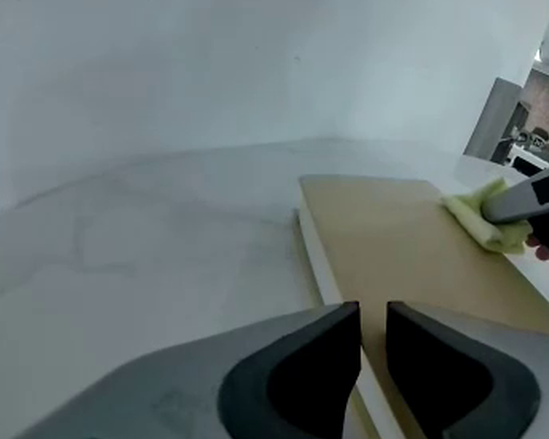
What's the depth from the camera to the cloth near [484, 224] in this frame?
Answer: approx. 157 millimeters
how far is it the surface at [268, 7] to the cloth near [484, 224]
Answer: approx. 333 millimeters
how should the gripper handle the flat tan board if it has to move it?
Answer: grip it firmly by an edge and keep it level
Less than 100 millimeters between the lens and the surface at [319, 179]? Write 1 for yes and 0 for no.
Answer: 0
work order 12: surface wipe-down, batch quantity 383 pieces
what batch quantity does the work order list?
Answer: 383 pieces
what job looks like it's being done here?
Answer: it looks like a flat tan surface is being wiped down.
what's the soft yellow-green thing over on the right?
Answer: a cloth
